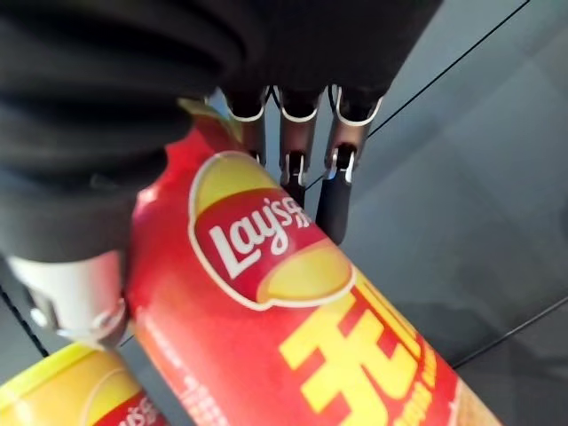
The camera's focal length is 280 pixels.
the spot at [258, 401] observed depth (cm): 6.7
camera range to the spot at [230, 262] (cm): 7.7
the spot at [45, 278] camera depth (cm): 6.1
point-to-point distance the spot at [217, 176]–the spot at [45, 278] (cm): 4.8
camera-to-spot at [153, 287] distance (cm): 7.8
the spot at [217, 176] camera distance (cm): 8.5
